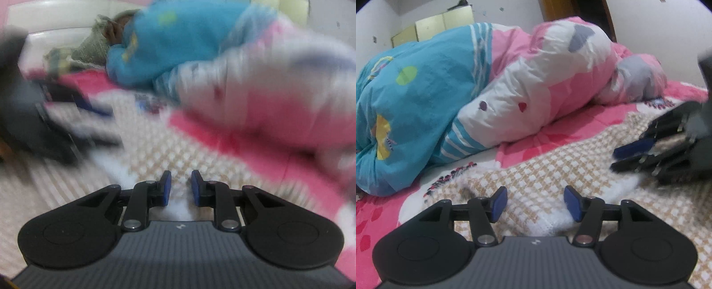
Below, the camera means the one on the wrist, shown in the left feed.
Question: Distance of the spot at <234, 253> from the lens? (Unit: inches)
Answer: 2 in

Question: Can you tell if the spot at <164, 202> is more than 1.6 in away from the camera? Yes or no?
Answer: yes

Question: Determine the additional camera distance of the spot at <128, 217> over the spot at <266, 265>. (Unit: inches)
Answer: 1 in

